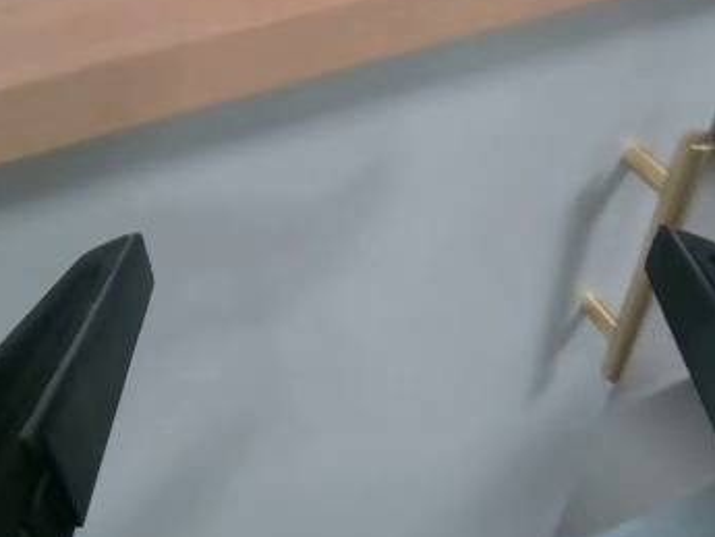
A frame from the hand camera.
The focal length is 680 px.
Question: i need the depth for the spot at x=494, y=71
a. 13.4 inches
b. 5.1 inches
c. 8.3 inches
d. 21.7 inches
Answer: c

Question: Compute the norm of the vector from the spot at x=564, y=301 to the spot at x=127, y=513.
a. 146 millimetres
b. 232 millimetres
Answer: b

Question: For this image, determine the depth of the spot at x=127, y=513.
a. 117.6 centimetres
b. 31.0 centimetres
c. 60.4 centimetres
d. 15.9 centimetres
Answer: b

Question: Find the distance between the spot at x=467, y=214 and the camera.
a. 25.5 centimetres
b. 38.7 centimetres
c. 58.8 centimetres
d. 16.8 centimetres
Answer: a

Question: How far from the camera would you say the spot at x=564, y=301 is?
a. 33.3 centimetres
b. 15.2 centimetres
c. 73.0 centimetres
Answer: a

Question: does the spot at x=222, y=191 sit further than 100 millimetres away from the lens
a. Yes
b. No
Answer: a

